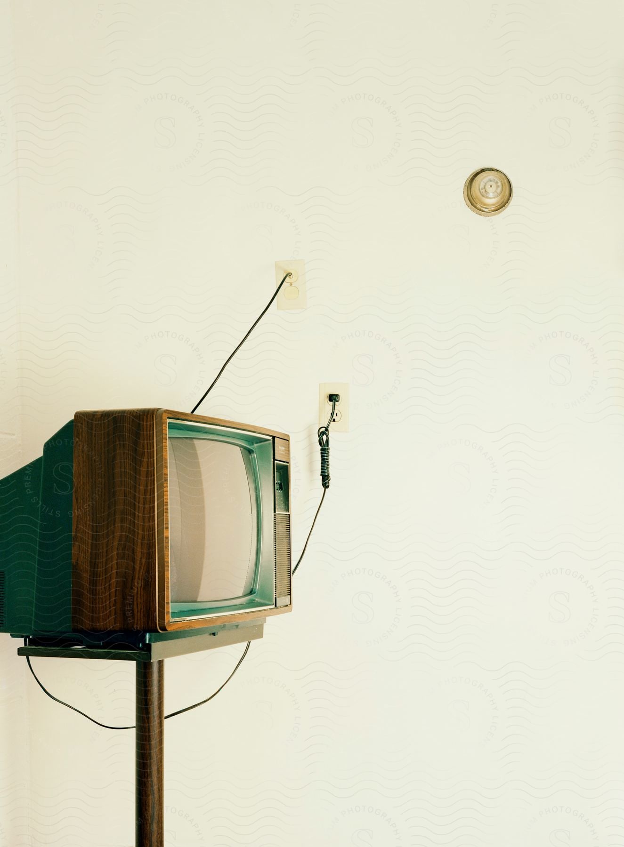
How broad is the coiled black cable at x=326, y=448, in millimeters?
21 mm.

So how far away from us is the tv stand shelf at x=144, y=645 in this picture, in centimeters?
135.4 cm.

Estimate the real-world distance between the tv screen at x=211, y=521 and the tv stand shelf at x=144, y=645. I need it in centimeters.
24.2 cm.

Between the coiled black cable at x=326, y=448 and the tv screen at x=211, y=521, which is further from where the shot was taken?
The coiled black cable.

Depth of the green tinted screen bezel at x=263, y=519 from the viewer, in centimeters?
161.0 cm.

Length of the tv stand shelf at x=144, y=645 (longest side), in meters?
0.429 m.

